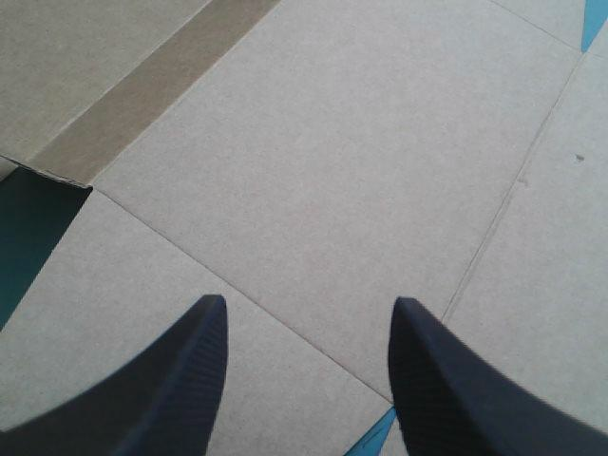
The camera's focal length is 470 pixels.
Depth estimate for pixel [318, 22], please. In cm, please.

31.4

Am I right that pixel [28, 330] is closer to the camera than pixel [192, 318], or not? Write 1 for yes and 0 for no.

0

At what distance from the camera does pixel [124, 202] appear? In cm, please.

24.3

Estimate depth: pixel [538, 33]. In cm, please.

33.7

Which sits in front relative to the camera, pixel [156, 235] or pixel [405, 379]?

pixel [405, 379]

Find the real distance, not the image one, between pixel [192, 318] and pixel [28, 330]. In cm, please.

15.2

